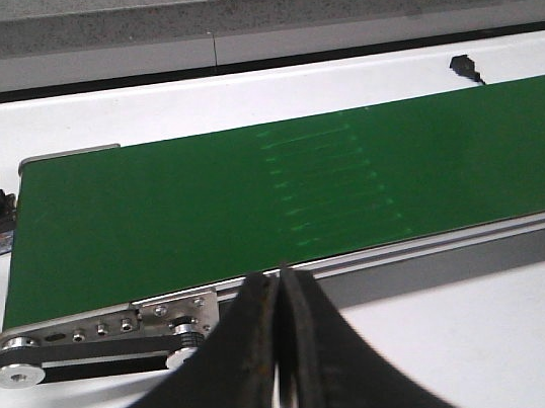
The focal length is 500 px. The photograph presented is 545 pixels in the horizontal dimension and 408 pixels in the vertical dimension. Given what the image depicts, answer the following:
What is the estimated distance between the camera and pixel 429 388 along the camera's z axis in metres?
0.343

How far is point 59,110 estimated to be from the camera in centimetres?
54.7

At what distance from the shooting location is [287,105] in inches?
21.82

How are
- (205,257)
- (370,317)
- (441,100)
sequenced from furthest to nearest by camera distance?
(441,100) > (370,317) > (205,257)

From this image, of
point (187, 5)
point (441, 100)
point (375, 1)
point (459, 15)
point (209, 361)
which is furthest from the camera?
point (459, 15)

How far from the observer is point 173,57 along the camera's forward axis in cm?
57.1

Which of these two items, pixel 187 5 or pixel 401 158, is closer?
pixel 401 158

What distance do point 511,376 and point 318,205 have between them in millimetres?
178

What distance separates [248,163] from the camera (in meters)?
0.397

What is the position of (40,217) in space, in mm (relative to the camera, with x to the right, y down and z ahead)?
(-167, 9, 361)

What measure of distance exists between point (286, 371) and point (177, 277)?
22.6 centimetres

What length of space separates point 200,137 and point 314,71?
0.776 feet

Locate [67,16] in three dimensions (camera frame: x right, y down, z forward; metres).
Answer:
(-0.208, -0.190, 0.504)

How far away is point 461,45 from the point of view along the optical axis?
0.634 m

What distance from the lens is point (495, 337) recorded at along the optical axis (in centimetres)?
37.0

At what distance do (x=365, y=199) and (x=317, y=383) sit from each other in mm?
305

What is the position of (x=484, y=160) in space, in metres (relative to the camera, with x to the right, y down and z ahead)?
(0.169, -0.035, 0.395)

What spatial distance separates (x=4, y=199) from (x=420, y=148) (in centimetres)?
34.0

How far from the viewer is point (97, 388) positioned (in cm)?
34.9

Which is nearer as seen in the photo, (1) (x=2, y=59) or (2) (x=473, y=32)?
(1) (x=2, y=59)

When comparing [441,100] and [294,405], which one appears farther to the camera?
[441,100]

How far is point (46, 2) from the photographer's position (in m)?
0.516

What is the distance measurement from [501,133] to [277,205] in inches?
8.04
